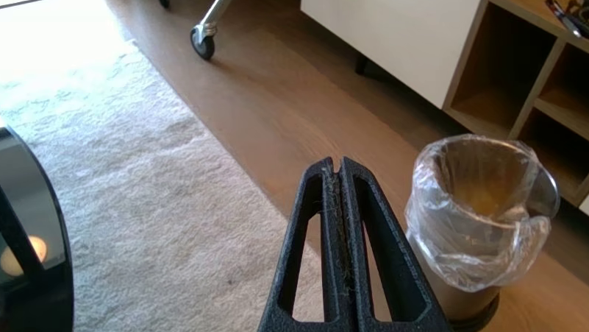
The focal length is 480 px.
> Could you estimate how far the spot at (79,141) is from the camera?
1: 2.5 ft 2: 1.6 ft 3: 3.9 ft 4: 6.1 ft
3
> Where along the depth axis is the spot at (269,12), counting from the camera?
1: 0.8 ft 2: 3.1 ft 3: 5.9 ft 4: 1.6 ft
3
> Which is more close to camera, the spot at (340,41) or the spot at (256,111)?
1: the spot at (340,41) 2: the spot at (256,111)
2
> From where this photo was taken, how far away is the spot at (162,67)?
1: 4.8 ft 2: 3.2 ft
1
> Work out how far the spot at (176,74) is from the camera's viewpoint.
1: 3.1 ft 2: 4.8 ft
2
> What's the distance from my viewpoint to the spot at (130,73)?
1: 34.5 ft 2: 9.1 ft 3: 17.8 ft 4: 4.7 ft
4
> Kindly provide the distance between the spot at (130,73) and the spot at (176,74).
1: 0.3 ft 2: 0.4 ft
2
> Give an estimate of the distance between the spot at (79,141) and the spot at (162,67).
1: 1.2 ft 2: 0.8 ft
1
